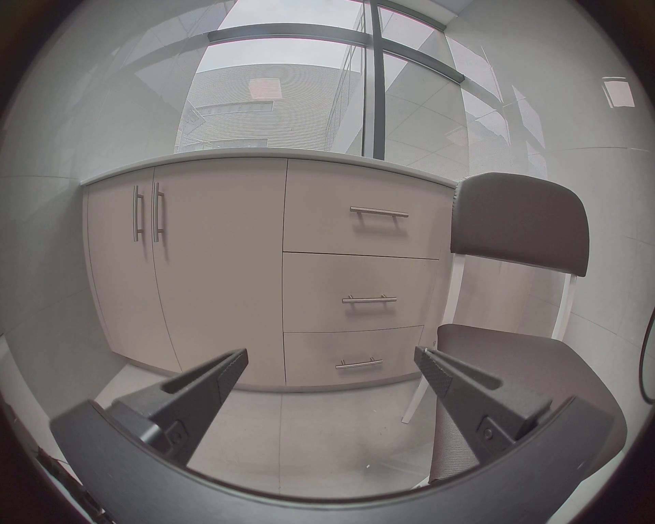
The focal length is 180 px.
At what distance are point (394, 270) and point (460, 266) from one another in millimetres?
173

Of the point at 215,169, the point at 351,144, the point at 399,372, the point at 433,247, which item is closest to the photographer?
the point at 215,169

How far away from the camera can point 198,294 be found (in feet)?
1.318

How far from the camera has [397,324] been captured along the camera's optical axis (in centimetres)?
50.7

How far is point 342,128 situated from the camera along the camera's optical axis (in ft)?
2.817

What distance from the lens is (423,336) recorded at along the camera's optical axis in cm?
53.8

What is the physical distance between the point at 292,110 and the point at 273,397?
4.505 ft

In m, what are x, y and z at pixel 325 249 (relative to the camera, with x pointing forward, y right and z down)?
(0.426, -0.004, -0.033)

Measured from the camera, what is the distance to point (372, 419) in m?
0.483

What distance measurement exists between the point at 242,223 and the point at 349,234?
0.848ft

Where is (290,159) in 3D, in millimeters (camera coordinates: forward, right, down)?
(368, -86, -242)

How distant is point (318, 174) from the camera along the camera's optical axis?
385 mm

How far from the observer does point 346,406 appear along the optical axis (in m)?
0.540

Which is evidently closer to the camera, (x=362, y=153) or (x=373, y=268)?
(x=373, y=268)

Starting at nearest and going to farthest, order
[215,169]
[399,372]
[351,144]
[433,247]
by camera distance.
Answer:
[215,169], [433,247], [399,372], [351,144]

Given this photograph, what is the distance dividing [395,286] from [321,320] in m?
0.229

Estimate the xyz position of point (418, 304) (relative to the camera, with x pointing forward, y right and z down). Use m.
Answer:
(0.504, 0.285, 0.129)

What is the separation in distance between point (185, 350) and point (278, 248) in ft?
1.506

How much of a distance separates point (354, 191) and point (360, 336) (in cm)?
40.4

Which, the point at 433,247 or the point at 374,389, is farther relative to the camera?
the point at 374,389

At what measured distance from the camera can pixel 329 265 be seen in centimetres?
43.6

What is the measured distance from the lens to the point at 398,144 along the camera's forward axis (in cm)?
81.0

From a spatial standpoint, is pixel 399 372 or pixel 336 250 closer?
pixel 336 250
